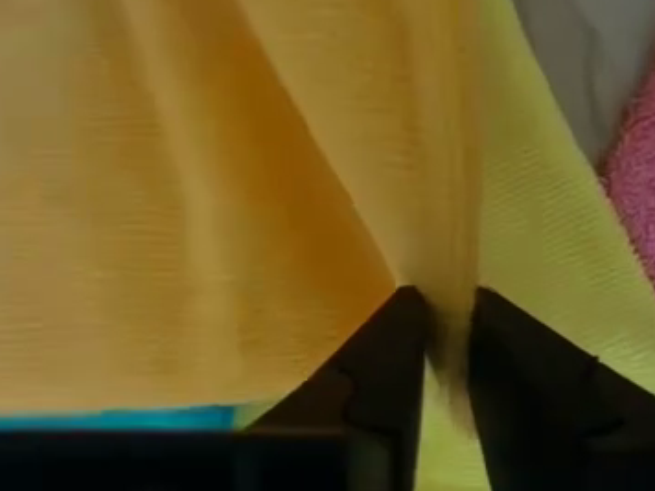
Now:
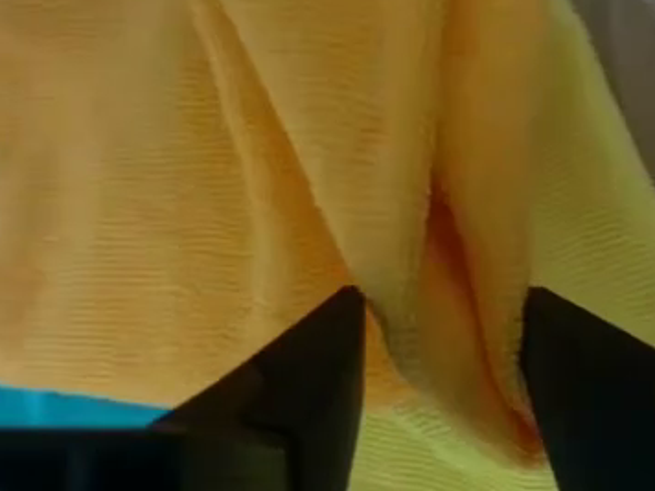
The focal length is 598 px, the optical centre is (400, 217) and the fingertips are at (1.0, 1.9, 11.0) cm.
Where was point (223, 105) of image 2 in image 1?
[147, 69]
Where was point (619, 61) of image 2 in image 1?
[536, 29]
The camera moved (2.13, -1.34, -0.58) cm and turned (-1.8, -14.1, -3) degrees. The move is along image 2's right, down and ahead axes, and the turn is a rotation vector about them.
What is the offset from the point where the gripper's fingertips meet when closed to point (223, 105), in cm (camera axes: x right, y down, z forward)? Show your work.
Same point in image 1: (147, 69)
Lens distortion: small
Without the rotation = (147, 69) rotated by (1.8, 14.1, 3) degrees = (314, 51)
Disparity in x = 314 - 223 = 91 px
Pixels from centre = 314 - 400 = -86 px
Depth = (focal length × move right - pixels from centre × move ahead) / disparity = (598 × 2.13 - (-86) × (-0.58)) / 91 = (1273.74 - 49.88) / 91 = 1223.86 / 91 = 13.4 cm
Right of the camera = (x - centre x) × depth / focal length = (223 - 400) × 13.4 / 598 = -4.0 cm
Down from the camera = (y - centre y) × depth / focal length = (105 - 217) × 13.4 / 598 = -2.5 cm
From the fingertips = (right, down, depth) - fingertips = (-4.0, -2.5, 13.4) - (1.0, 1.9, 11.0) = (-5.0, -4.4, 2.4) cm
Between the fingers? no
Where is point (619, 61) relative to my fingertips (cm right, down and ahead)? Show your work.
Same point in image 1: (536, 29)
Lens distortion: small
Without the rotation = (536, 29) rotated by (1.8, 14.1, 3) degrees = (718, 1)
Disparity in x = 718 - 619 = 99 px
Pixels from centre = 718 - 400 = 318 px
Depth = (focal length × move right - pixels from centre × move ahead) / disparity = (598 × 2.13 - 318 × (-0.58)) / 99 = (1273.74 - (-184.44)) / 99 = 1458.18 / 99 = 14.7 cm
Right of the camera = (x - centre x) × depth / focal length = (619 - 400) × 14.7 / 598 = 5.4 cm
Down from the camera = (y - centre y) × depth / focal length = (61 - 217) × 14.7 / 598 = -3.8 cm
From the fingertips = (right, down, depth) - fingertips = (5.4, -3.8, 14.7) - (1.0, 1.9, 11.0) = (4.4, -5.7, 3.7) cm
Between the fingers? no
